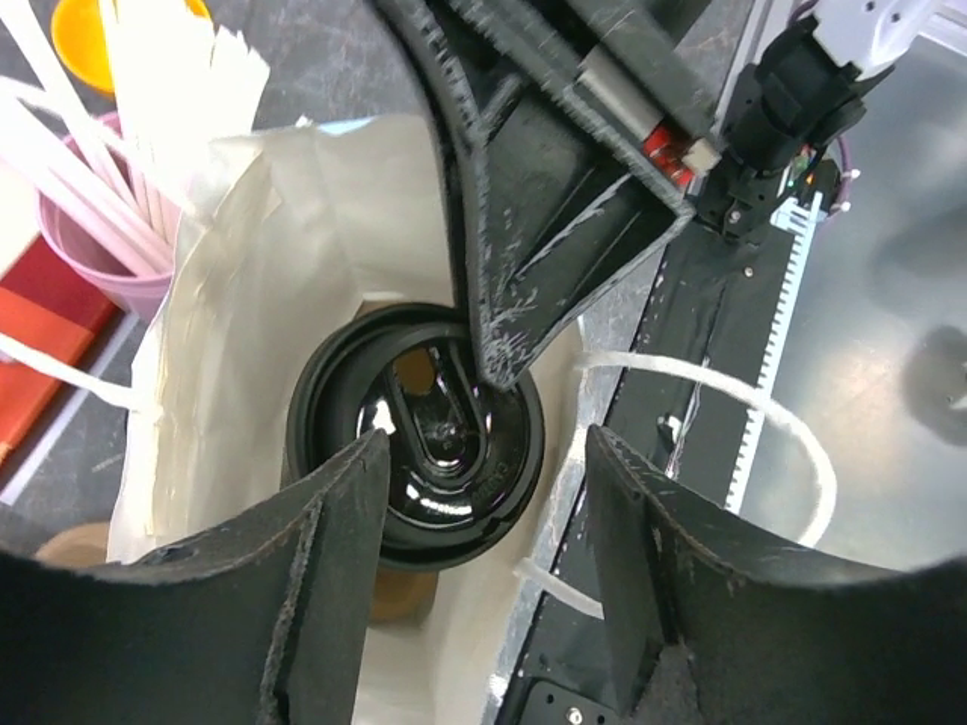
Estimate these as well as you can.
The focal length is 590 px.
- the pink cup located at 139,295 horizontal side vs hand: Left.
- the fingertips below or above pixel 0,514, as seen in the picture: Above.
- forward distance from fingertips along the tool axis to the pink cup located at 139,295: 152 mm.
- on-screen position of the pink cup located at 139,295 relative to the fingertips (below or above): Above.
